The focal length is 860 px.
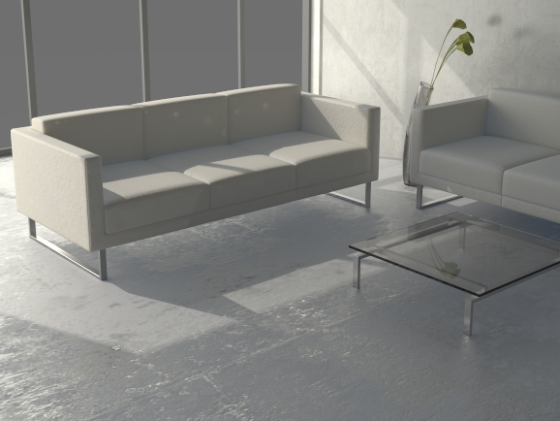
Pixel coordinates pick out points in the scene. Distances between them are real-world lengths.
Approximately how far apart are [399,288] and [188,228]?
52.5 inches

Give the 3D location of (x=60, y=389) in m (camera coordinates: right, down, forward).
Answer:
(-0.77, 0.62, 3.06)

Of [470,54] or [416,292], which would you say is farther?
[470,54]

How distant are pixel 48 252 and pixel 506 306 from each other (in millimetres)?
2236

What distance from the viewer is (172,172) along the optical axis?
14.4 feet

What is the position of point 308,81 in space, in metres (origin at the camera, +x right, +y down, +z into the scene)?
(0.26, -1.18, 7.87)

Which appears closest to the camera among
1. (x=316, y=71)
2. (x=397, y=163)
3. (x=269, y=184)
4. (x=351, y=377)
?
(x=351, y=377)

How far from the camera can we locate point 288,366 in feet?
10.6

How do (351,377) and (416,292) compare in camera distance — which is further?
(416,292)

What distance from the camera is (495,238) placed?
13.1 ft

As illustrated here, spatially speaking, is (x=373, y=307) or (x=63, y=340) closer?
(x=63, y=340)

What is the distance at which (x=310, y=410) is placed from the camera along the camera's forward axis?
115 inches

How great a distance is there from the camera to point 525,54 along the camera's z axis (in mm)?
5199

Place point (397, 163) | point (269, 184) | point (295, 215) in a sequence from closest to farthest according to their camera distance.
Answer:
point (269, 184)
point (295, 215)
point (397, 163)

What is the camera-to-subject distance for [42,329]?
3520 millimetres

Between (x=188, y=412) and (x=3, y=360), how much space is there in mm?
819

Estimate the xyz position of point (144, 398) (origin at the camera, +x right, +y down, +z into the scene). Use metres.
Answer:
(-0.46, 0.64, 3.01)

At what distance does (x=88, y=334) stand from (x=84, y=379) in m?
0.37

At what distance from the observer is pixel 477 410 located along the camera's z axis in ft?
9.58

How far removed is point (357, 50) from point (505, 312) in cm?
311

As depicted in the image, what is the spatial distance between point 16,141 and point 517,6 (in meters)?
3.04

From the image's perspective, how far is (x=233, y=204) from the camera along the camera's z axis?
173 inches

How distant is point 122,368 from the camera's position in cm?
321
